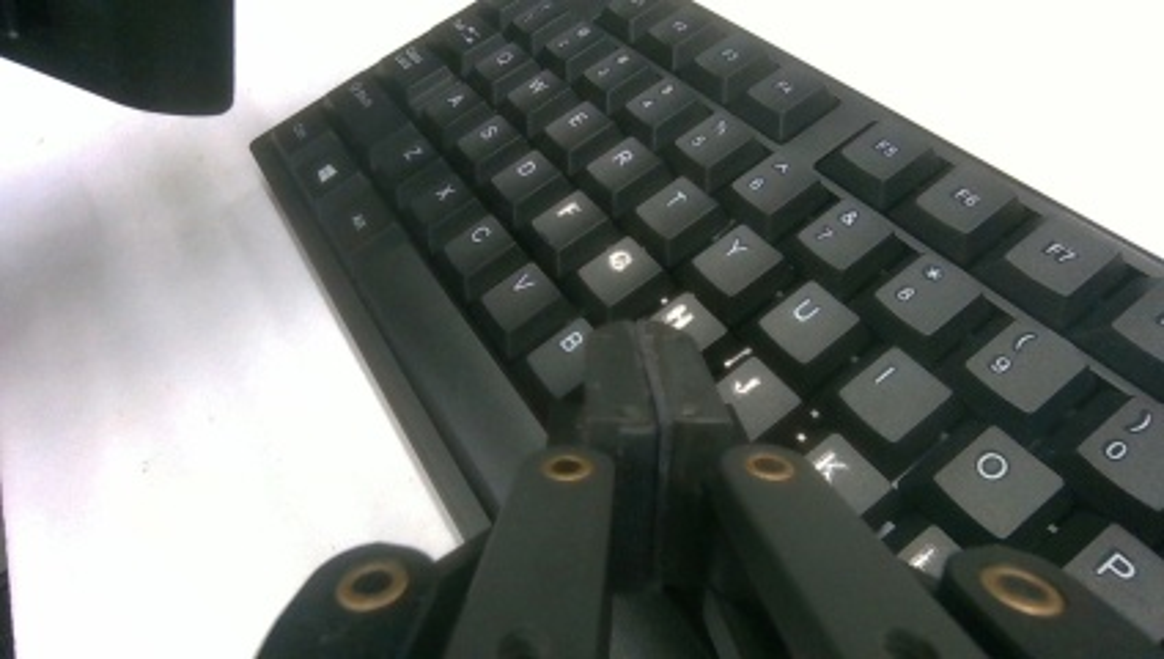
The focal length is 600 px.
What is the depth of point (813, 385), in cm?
10.5
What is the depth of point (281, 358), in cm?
15.6
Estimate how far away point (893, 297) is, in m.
0.108
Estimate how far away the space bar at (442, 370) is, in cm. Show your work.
Real span ≈ 1.6 cm
Opposite edges: (416, 387), (481, 346)
Apparent span = √((481 - 416)² + (387 - 346)²) = 77 px
Depth = focal length · real span / apparent span = 600 · 1.6 / 77 = 12.5 cm
